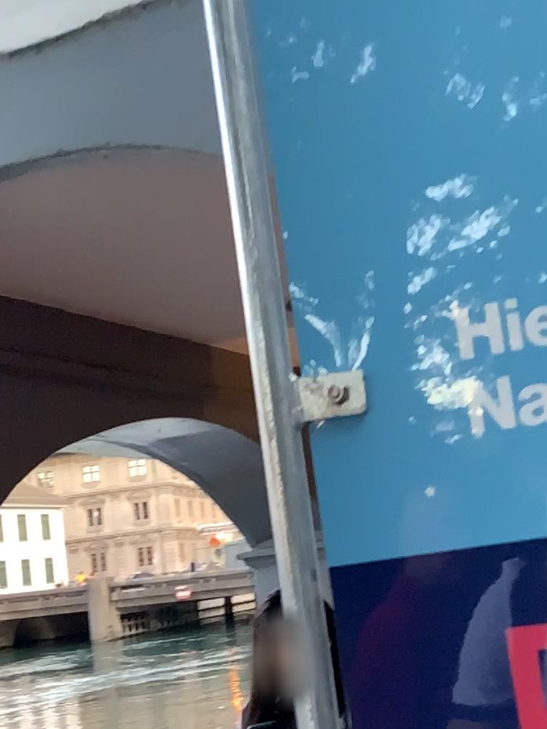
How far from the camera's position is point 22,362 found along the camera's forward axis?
2543 mm

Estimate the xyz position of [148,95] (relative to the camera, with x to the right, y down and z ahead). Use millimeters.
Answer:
(-175, -381, 1703)

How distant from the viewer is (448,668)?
0.74 m

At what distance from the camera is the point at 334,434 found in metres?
0.77

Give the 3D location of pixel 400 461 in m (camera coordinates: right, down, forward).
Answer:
(0.08, 0.06, 0.76)

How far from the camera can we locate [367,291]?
783 millimetres

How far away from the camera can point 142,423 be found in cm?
283

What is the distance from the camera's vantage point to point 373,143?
0.80 metres

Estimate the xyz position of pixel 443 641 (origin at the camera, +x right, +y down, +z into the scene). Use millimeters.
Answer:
(110, 179, 740)

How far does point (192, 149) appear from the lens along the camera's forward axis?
1.69 metres

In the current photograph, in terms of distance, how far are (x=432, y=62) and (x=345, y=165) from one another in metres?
0.09

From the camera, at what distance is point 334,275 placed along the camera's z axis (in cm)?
79

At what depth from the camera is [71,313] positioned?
2.67 meters
